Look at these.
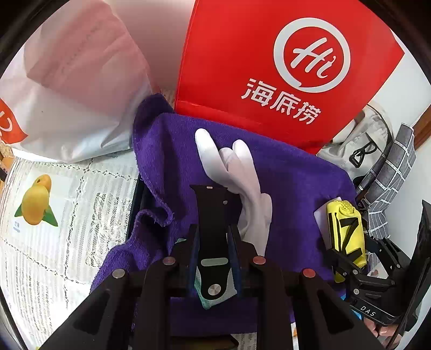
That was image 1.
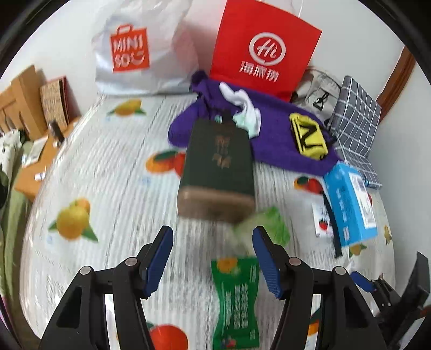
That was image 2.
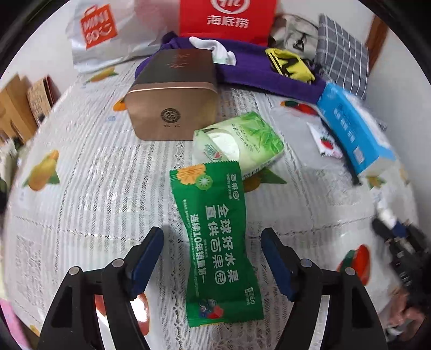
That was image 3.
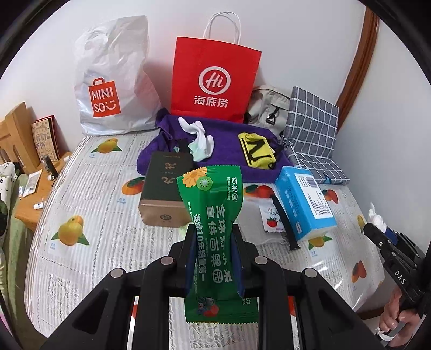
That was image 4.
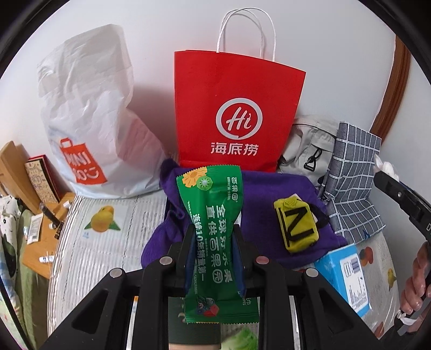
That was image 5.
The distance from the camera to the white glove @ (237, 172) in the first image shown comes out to fifteen centimetres.
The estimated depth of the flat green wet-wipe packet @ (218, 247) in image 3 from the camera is eleven centimetres.
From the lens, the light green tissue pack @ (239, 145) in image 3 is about fourteen centimetres away.
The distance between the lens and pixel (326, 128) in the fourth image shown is forty-eight centimetres.
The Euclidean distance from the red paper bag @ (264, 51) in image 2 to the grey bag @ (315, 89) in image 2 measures nineteen centimetres.
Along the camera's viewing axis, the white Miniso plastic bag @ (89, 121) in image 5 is seventeen centimetres out.
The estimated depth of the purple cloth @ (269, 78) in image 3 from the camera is twenty centimetres.
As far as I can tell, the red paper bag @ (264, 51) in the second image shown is twenty-seven centimetres from the camera.
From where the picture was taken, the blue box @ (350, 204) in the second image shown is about twenty-one centimetres away.
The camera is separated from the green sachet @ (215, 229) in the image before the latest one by eleven centimetres.
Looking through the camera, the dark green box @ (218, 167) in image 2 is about seventeen centimetres away.
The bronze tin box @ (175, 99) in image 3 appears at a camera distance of twelve centimetres.
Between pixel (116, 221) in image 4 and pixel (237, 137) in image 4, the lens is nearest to pixel (116, 221) in image 4.
